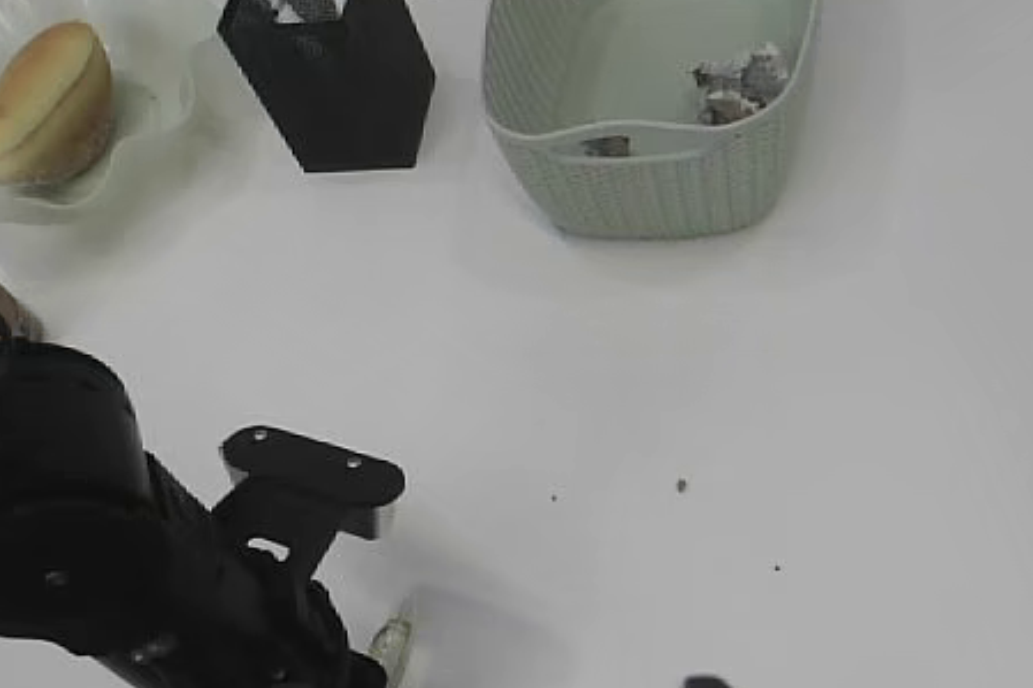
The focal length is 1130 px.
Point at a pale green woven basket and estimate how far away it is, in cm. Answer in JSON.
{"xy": [592, 58], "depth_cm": 64.9}
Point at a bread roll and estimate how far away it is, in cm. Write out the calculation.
Location: (44, 123)
Edge pixels: (41, 33), (41, 182)
Apparent size = 182 - 33 = 149 px
True size: about 9.2 cm
Depth = focal length * true size / apparent size = 1130 * 9.2 / 149 = 69.8 cm
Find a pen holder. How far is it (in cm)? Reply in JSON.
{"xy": [341, 83], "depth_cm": 60.0}
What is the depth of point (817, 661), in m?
0.470
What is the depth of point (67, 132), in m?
0.692
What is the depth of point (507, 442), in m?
0.556
